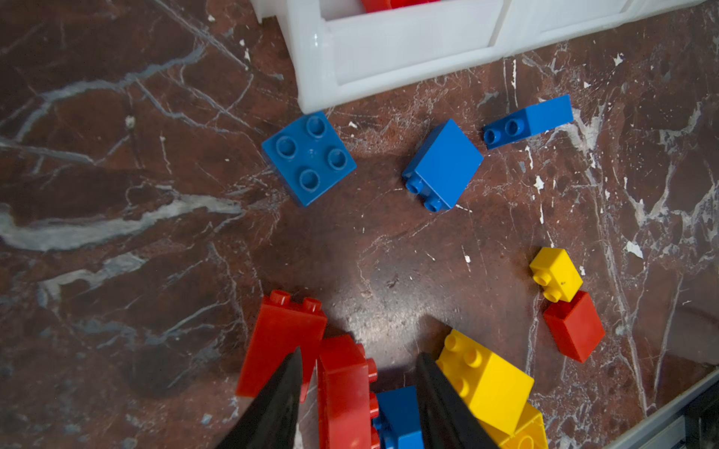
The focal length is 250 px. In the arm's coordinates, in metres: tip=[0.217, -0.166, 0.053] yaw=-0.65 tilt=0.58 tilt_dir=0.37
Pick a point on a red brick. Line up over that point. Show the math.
Red brick: at (345, 388)
Where the gripper would land: (327, 323)
Gap right in the image ≈ 0.001 m
Gap up in the image ≈ -0.017 m
Image right, in the arm's axes = (cos(yaw), sin(yaw)) = (cos(-0.65), sin(-0.65)) = (0.796, -0.605)
Image up, in the arm's axes = (-sin(yaw), cos(yaw)) = (0.605, 0.796)
Move = gap right * image right + gap up * image up = 0.001 * (0.796, -0.605) + (-0.017) * (0.605, 0.796) = (-0.009, -0.014) m
Target = tip + move = (0.217, -0.166) + (-0.009, -0.014) = (0.208, -0.180) m
Length of the move = sqrt((-0.009)^2 + (-0.014)^2) = 0.017 m
Already lined up (within 0.02 m)? 0.017 < 0.02, so yes
